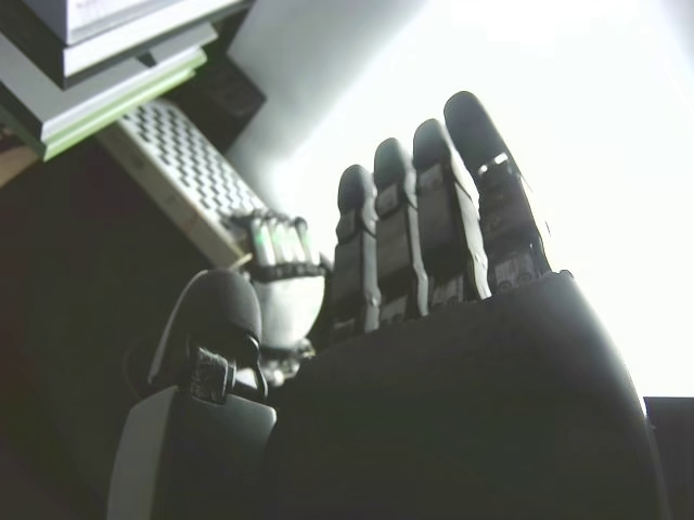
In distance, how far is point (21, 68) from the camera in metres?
0.198

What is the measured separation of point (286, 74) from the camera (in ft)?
1.679

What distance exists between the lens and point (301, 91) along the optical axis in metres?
0.522

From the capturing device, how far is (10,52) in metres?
0.195

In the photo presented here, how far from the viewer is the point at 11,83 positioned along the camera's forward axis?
0.194 m

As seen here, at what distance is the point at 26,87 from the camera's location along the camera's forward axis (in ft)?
0.652

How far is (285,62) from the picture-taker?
19.73 inches

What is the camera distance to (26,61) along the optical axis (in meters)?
0.200
